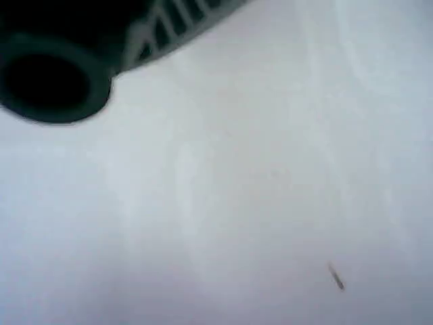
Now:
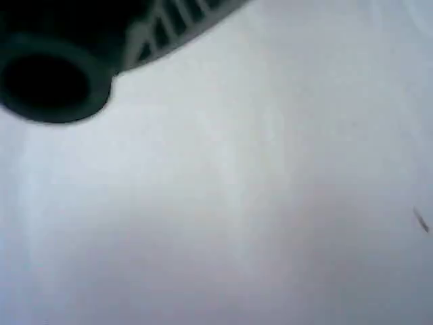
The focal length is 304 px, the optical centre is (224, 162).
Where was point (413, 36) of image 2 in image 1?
[353, 85]
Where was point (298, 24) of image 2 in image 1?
[232, 70]
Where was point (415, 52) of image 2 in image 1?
[353, 101]
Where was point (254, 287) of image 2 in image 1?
out of view
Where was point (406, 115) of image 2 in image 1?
[335, 165]
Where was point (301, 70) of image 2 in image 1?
[228, 116]
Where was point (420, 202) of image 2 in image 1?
[338, 257]
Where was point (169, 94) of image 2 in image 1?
[82, 136]
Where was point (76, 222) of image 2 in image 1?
out of view
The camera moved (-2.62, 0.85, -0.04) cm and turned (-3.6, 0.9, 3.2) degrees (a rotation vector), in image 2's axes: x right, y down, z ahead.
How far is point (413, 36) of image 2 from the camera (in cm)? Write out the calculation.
Match in image 1: (353, 85)
Lens distortion: small
With the camera's turn undone = (353, 85) rotated by (3.6, -0.9, -3.2) degrees = (345, 58)
Disparity in x = 345 − 413 = -68 px
Pixels from centre = 345 − 224 = 121 px
Depth = (focal length × move right − pixels from centre × move ahead) / disparity = (304 × (-2.62) − 121 × (-0.04)) / (-68) = (-796.48 − (-4.84)) / (-68) = -791.64 / (-68) = 11.6 cm
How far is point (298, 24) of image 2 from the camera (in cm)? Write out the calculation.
Match in image 1: (232, 70)
Lens distortion: small
With the camera's turn undone = (232, 70) rotated by (3.6, -0.9, -3.2) degrees = (222, 49)
Disparity in x = 222 − 298 = -76 px
Pixels from centre = 222 − 224 = -2 px
Depth = (focal length × move right − pixels from centre × move ahead) / disparity = (304 × (-2.62) − (-2) × (-0.04)) / (-76) = (-796.48 − 0.08) / (-76) = -796.56 / (-76) = 10.5 cm
